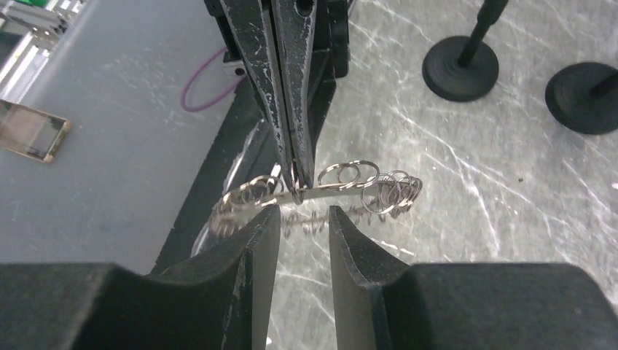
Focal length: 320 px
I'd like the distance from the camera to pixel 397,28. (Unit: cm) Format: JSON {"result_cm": 52.2}
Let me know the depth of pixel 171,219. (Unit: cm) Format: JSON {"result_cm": 46.7}
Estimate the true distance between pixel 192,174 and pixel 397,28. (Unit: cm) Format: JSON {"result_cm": 40.8}
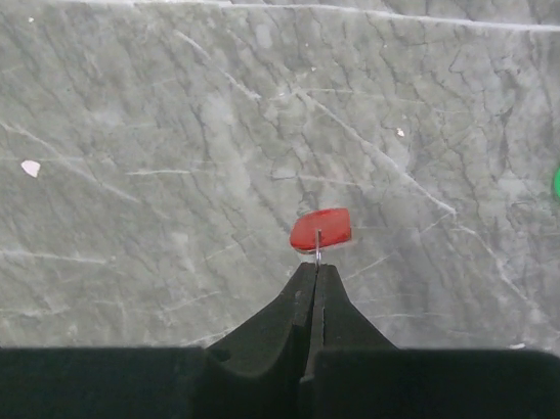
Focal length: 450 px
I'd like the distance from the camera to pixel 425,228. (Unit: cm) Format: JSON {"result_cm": 21.0}
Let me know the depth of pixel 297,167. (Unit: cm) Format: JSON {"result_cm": 21.2}
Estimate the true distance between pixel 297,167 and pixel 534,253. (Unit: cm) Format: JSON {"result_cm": 12.4}
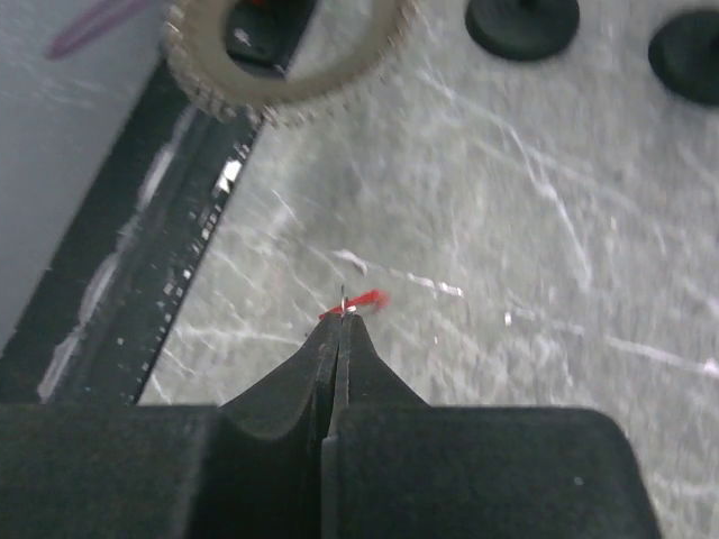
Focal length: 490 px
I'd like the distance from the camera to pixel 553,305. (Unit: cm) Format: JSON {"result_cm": 39.5}
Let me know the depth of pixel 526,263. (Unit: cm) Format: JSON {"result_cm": 40.7}
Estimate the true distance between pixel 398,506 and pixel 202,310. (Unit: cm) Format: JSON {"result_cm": 39.2}
